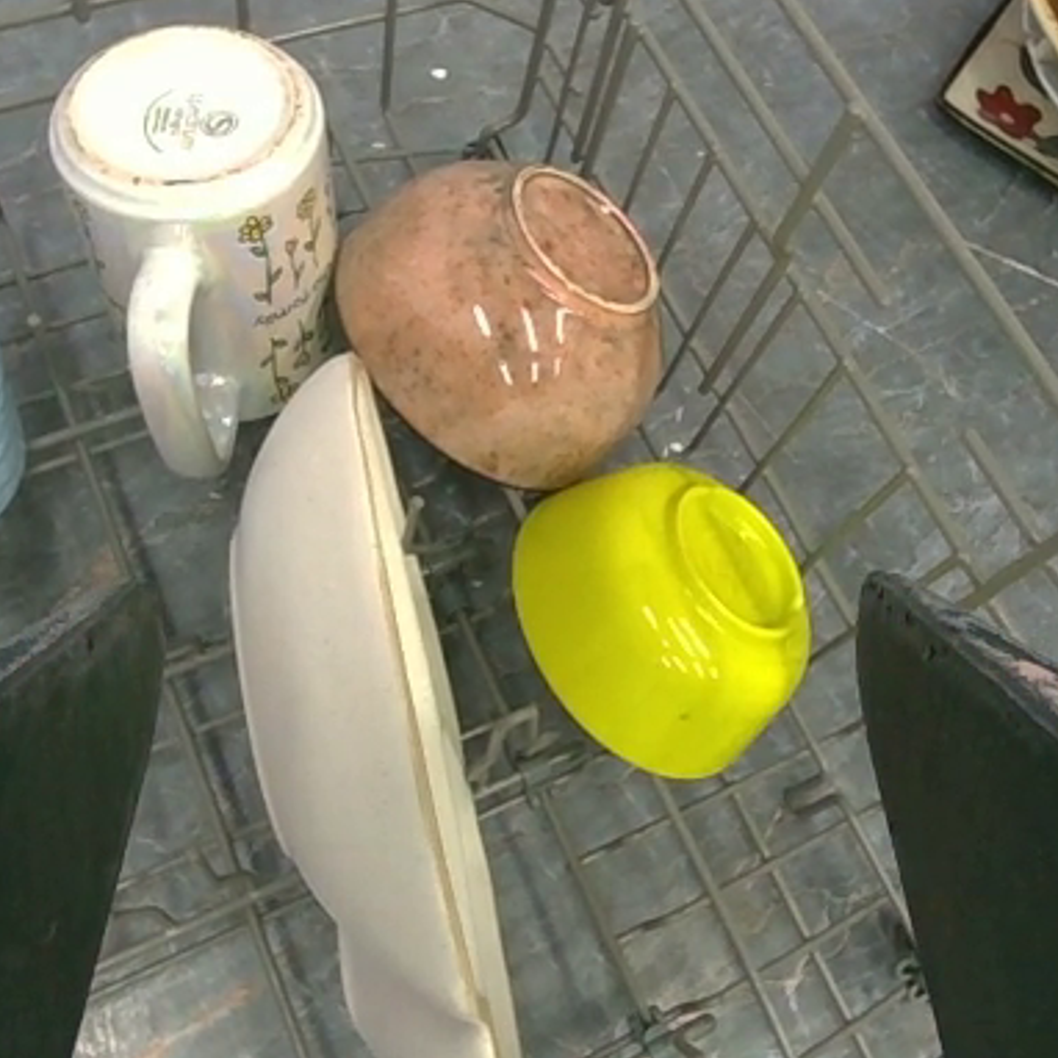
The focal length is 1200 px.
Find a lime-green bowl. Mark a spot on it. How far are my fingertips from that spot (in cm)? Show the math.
Where the fingertips would meet: at (504, 605), depth ≈ 14.9 cm
Lime-green bowl: at (657, 619), depth ≈ 37.3 cm
Ahead = object depth - fingertip depth = 37.3 - 14.9 = 22.4 cm
Right of the fingertips ≈ 4.5 cm
Down from the fingertips ≈ 3.2 cm
Straight-line distance = sqrt(ahead^2 + right^2 + down^2) = sqrt(22.4^2 + 4.5^2 + 3.2^2) = 23.1 cm
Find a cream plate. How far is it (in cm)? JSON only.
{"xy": [353, 727], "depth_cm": 23.1}
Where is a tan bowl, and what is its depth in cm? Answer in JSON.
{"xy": [491, 314], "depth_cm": 39.1}
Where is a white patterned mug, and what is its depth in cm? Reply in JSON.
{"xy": [200, 175], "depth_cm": 36.4}
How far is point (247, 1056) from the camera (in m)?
0.41
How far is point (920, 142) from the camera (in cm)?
63.1
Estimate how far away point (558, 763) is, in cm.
43.0
